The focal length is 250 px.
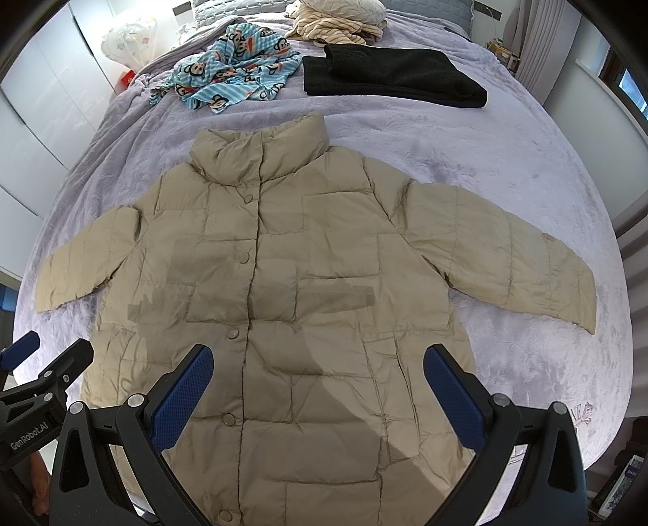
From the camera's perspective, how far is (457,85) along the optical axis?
409mm

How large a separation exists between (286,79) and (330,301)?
0.598m

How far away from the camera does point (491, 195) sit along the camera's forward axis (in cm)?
34.9

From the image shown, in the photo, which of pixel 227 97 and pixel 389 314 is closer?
pixel 389 314

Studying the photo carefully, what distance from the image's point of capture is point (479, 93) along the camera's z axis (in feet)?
1.331

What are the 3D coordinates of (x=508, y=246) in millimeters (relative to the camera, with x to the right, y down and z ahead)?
(281, -45, 292)

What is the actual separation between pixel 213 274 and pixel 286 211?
0.134 m

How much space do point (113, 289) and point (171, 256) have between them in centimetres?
12.9

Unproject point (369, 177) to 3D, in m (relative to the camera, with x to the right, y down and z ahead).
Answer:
(0.075, -0.145, 0.343)

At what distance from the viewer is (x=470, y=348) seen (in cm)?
25.7

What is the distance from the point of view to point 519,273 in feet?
0.914

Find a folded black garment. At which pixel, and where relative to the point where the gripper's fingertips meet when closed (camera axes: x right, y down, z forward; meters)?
(388,77), offset (0.163, -0.506, 0.306)

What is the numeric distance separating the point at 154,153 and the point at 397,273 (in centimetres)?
58.4

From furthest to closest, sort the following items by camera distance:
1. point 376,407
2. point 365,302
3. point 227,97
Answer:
point 227,97 → point 365,302 → point 376,407

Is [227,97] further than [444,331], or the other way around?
[227,97]

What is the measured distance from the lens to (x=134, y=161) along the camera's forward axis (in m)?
0.453

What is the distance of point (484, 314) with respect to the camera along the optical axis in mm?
283

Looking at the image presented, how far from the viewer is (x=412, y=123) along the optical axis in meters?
0.412
